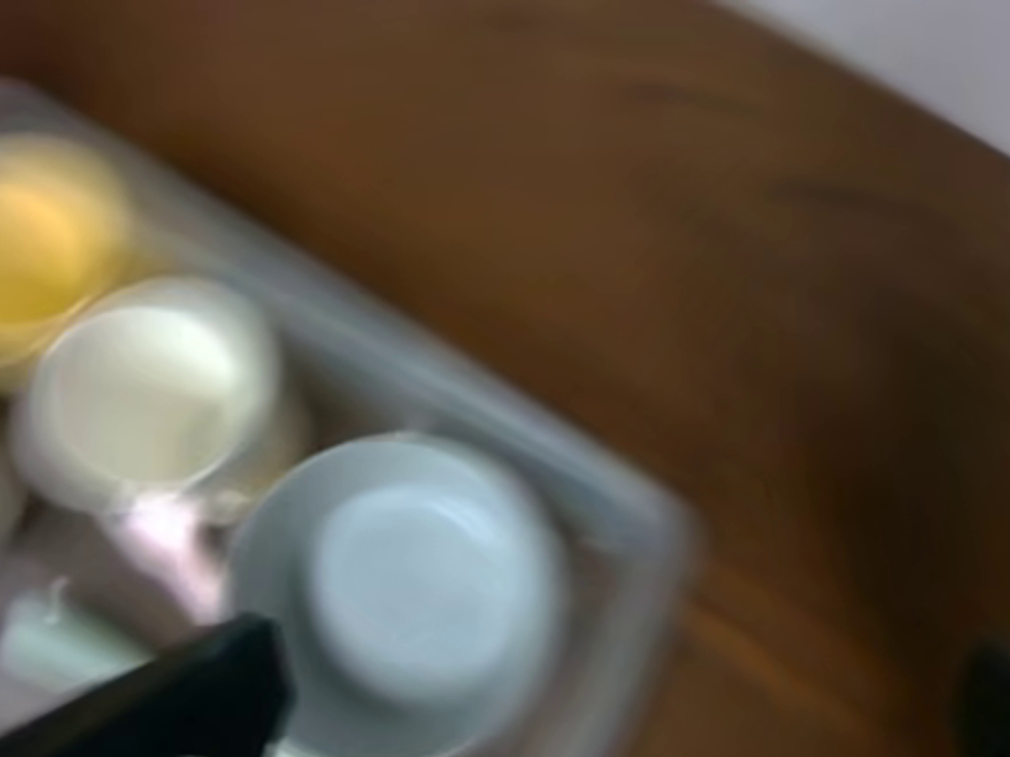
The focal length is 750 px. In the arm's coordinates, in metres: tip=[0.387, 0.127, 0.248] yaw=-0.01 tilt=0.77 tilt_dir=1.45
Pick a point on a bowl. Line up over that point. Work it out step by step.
Bowl: pixel (399, 599)
Spot straight below the gripper: (549, 675)
Offset right in the picture ≈ -0.066 m
Offset up in the picture ≈ 0.031 m
Picture right, in the arm's axes = (cos(yaw), sin(yaw)) = (cos(-0.01), sin(-0.01)) = (1.000, -0.010)
Picture up, in the arm's axes = (-sin(yaw), cos(yaw)) = (0.010, 1.000)
Move = offset right · picture right + offset up · picture up = -0.066 · (1.000, -0.010) + 0.031 · (0.010, 1.000) = (-0.066, 0.032) m
Target = tip + move = (0.387, 0.127) + (-0.066, 0.032) = (0.321, 0.159) m
Distance to move = √((-0.066)² + 0.032²) = 0.073 m
Lined up before the move (within 0.02 m)? 0.073 ≥ 0.02, so no
